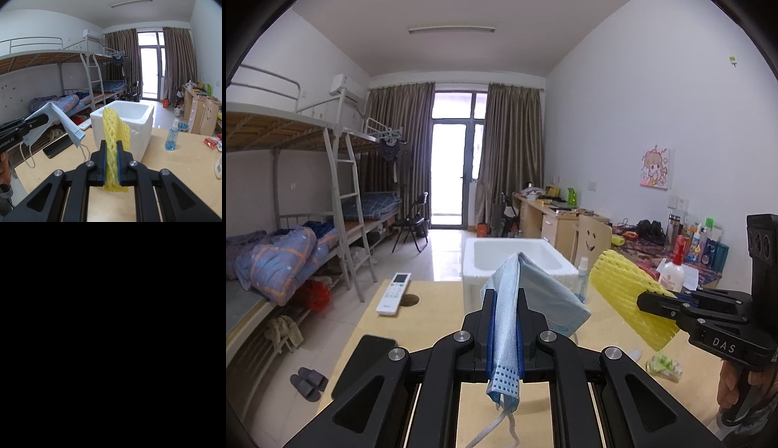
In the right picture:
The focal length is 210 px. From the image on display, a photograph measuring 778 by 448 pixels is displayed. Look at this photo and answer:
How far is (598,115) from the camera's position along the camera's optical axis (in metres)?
1.83

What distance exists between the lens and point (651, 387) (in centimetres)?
4.3

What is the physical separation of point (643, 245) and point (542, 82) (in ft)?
12.10

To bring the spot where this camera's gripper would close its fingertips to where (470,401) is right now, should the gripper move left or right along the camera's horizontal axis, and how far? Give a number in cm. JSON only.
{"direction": "left", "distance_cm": 4.6}

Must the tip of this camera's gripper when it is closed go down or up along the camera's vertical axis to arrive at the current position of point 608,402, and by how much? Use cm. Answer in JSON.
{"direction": "down", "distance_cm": 1.9}

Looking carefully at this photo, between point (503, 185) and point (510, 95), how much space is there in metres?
1.71

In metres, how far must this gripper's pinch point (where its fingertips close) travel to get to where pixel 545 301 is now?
0.03

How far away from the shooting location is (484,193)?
11.714ft

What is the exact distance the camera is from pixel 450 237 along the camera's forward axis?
3332 mm

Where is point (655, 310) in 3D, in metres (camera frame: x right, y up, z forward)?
(0.129, -0.061, 0.139)

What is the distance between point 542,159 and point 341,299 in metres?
3.55

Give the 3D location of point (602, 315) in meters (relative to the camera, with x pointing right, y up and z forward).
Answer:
(0.238, -0.182, 0.448)

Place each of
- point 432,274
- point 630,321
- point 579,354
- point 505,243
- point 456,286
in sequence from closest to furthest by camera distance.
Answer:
point 579,354 → point 630,321 → point 505,243 → point 456,286 → point 432,274

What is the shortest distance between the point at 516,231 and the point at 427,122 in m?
2.43

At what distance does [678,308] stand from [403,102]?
4.13 metres

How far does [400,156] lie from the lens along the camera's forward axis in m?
2.83

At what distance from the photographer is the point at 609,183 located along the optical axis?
1.79 metres

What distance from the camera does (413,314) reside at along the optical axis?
1.350 feet

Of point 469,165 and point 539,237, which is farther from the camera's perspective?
point 469,165

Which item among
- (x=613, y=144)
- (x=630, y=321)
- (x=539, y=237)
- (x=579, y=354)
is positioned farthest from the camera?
(x=539, y=237)

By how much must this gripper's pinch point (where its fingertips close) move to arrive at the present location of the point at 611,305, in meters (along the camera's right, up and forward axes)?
(0.105, -0.028, 0.051)

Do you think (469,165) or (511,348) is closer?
(511,348)

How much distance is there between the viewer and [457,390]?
0.188 feet

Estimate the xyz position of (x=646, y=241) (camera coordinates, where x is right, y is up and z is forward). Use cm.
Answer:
(89.4, -1.2, 111.1)

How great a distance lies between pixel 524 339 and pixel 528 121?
3.92 m

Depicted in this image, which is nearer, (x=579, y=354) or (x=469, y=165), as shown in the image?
(x=579, y=354)

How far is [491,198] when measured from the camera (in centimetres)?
353.0
